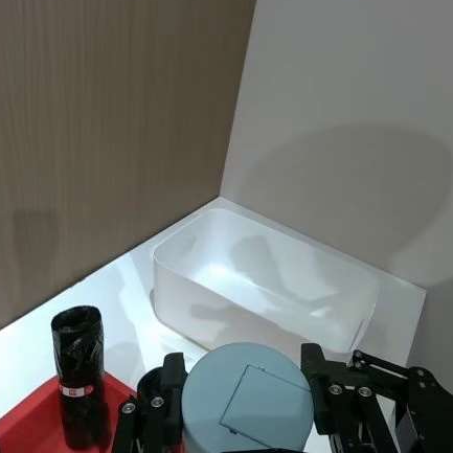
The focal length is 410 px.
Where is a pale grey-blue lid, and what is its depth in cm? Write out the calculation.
Pixel: (246, 404)
Opposite edges: (181, 405), (310, 393)
Size in the image = √((310 - 181)² + (405 - 393)²) = 130 px
Actual size ≈ 5.0 cm
Distance = focal length · actual size / size in the image = 410 · 5.0 / 130 = 15.8 cm
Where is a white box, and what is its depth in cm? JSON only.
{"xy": [205, 258], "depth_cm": 72.9}
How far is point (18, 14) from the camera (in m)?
0.408
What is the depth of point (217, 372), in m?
0.166
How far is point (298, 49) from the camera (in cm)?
75.6
